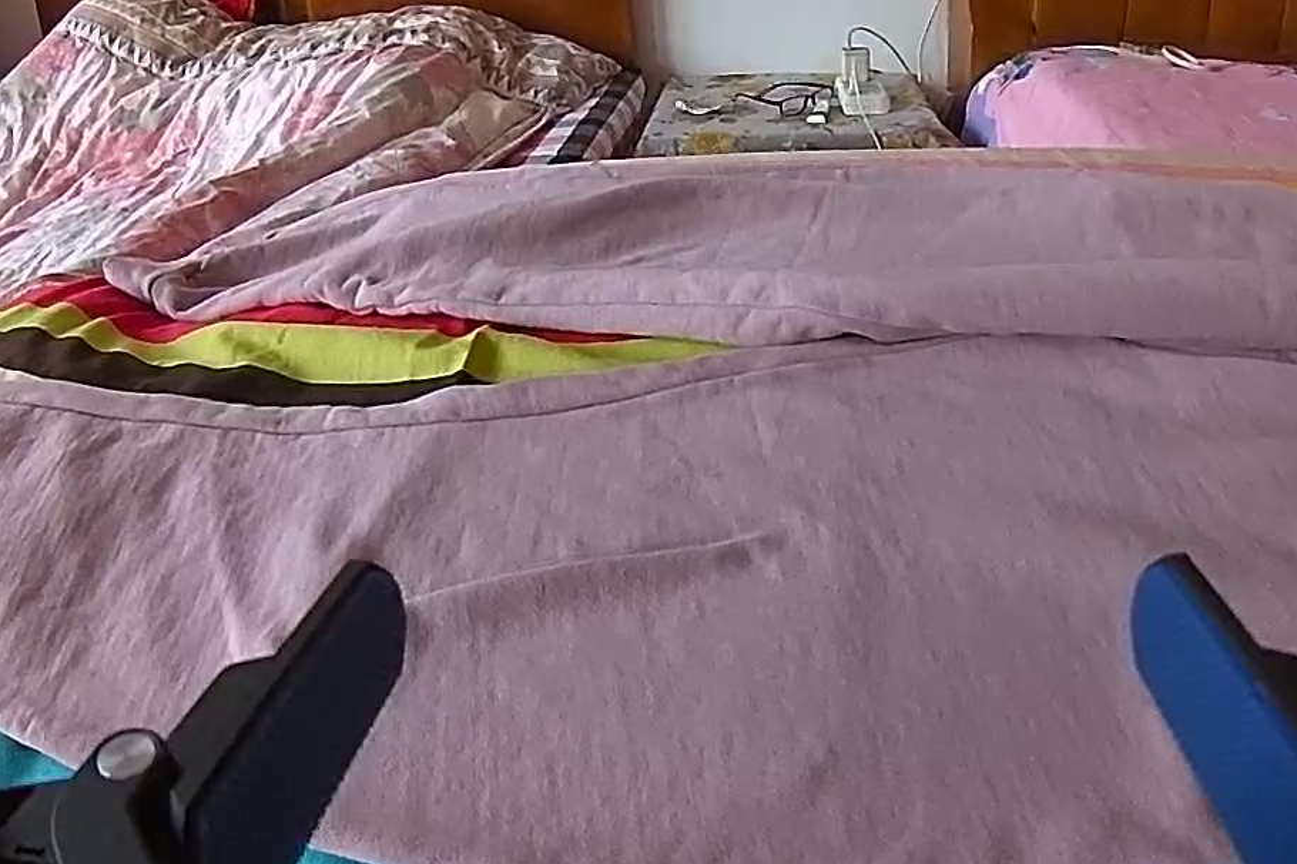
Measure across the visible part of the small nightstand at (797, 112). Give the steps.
True size ≈ 47.6 cm
Endpoints: (649, 117), (935, 109)
Size in the image = sqrt((935 - 649)^2 + (117 - 109)^2) = 286 px
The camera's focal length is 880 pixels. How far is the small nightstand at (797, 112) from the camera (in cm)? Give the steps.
Distance from the camera = focal length * true size / size in the image = 880 * 47.6 / 286 = 146.5 cm
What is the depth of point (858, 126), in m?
1.36
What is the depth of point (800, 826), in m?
0.20
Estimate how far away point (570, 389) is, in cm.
34.9
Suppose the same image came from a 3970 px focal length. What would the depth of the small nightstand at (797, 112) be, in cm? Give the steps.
Distance from the camera = focal length * true size / size in the image = 3970 * 47.6 / 286 = 660.7 cm
